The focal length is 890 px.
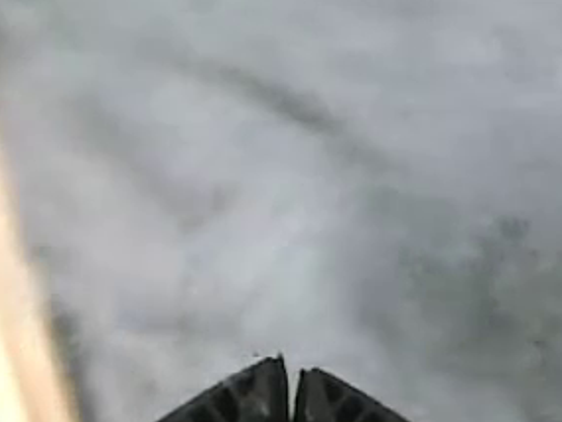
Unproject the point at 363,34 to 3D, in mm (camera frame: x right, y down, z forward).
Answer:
(13, -28, 143)

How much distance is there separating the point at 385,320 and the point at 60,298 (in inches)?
2.16

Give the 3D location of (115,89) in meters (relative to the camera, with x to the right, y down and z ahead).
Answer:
(-0.026, -0.019, 0.146)

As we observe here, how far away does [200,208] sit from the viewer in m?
0.148

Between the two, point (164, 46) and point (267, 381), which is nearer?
point (267, 381)

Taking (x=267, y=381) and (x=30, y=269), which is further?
(x=30, y=269)

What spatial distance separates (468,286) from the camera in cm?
14.6

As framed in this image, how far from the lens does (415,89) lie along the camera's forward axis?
14.3 cm

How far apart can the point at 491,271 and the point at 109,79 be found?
0.228 feet

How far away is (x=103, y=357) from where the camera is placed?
153 mm

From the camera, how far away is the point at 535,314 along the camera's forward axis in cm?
14.6

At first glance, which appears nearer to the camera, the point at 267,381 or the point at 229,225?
the point at 267,381

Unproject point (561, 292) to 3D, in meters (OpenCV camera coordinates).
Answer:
(0.047, 0.014, 0.145)

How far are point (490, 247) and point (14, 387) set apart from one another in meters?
0.084

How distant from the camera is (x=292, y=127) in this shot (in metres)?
0.145

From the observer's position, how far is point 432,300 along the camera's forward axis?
0.147 metres

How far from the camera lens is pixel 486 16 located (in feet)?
0.462

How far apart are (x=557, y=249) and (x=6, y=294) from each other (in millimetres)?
92

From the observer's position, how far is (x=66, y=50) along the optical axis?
146 millimetres

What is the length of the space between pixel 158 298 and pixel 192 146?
26mm
